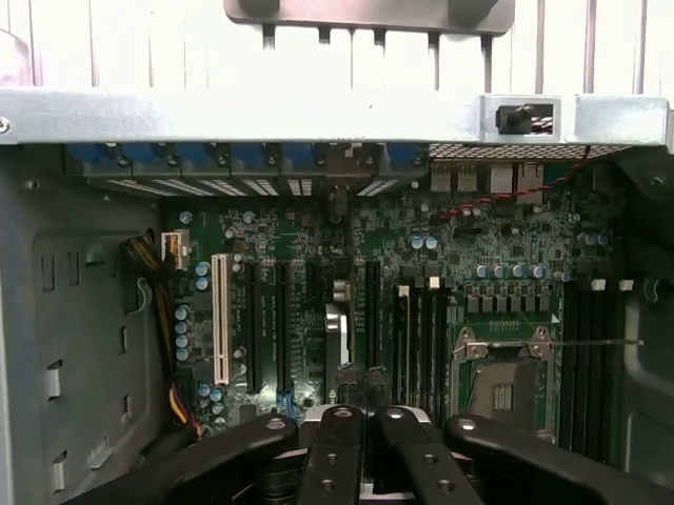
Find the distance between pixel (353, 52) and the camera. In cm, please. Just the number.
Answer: 29.6
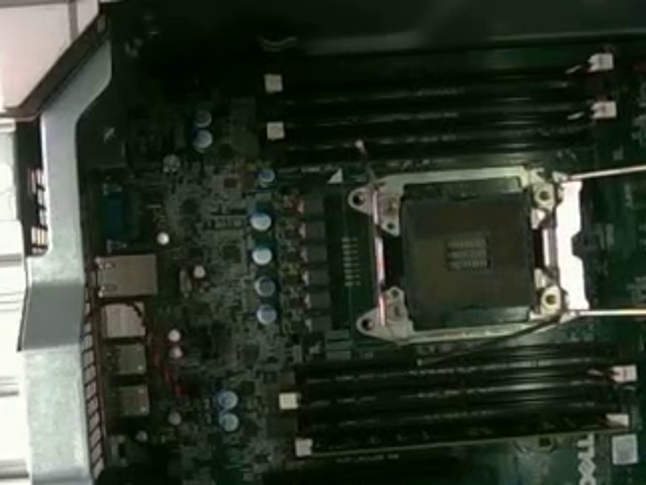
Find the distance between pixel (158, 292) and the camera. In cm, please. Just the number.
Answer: 34.4
